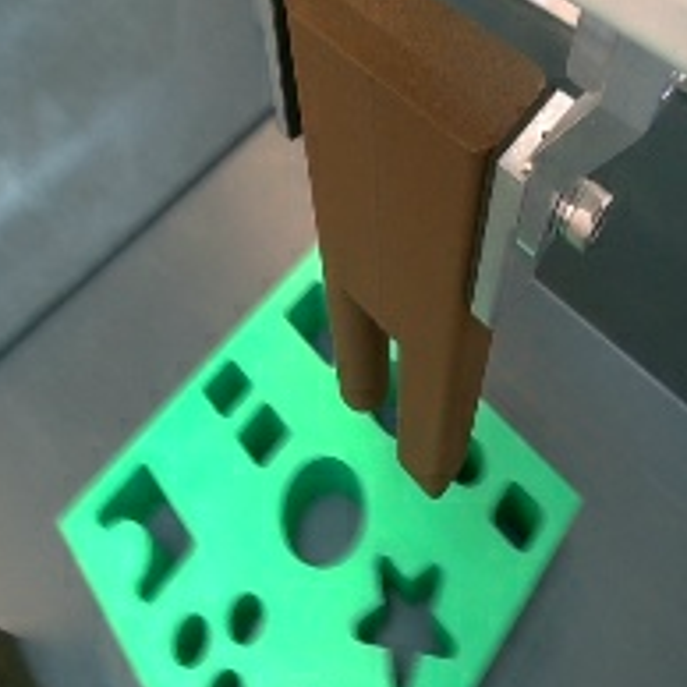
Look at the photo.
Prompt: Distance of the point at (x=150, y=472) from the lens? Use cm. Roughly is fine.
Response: 39 centimeters.

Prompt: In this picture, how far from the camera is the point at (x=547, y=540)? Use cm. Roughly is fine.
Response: 33 centimeters.

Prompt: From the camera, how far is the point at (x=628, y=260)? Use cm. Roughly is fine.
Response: 39 centimeters.

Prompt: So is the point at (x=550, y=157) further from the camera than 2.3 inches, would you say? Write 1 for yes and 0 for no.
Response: 1

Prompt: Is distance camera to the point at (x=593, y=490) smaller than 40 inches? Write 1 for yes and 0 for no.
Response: 1

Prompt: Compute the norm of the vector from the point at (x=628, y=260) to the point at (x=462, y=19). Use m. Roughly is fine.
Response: 0.33 meters.

